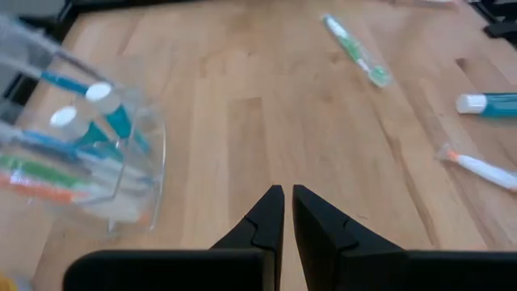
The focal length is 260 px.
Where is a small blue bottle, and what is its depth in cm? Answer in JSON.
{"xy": [487, 104], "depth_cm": 29.9}
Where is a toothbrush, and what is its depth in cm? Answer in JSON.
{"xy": [380, 76], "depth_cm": 35.8}
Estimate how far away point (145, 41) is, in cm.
44.6
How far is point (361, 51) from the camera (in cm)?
39.1
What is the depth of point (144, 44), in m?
0.440
